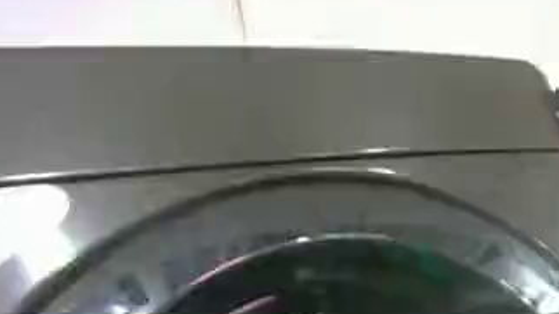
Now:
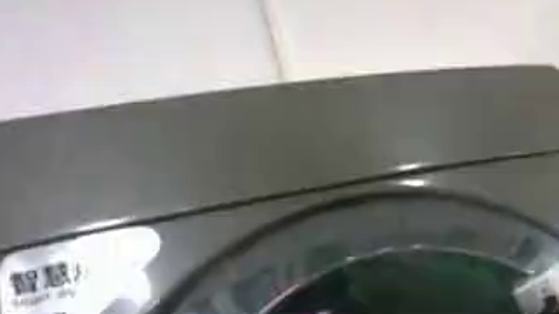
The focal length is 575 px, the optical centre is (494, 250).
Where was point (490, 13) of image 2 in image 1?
[473, 18]
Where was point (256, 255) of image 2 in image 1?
[186, 228]
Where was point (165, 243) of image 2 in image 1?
[81, 203]
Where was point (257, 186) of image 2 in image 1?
[198, 153]
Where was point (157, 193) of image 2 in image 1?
[80, 149]
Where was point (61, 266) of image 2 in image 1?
out of view
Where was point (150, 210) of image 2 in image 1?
[73, 167]
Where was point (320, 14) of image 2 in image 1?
[297, 1]
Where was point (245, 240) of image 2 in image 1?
[176, 210]
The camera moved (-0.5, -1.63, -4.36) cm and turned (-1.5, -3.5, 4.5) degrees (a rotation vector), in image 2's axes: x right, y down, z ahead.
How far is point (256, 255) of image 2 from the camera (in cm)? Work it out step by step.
Match in image 1: (186, 228)
Lens distortion: small
Corrected for the turn = (186, 228) rotated by (1.5, 3.5, -4.5) degrees = (228, 236)
Parallax in x = 228 - 256 = -28 px
Pixels from centre = 228 - 494 = -266 px
Depth = (focal length · move right - pixels from centre · move ahead) / parallax = (575 · (-0.5) - (-266) · (-4.36)) / (-28) = (-287.5 - 1159.76) / (-28) = -1447.26 / (-28) = 51.7 cm
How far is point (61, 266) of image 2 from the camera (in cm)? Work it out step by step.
Match in image 1: out of view, so can't triangulate
Estimated depth ≈ 46.5 cm
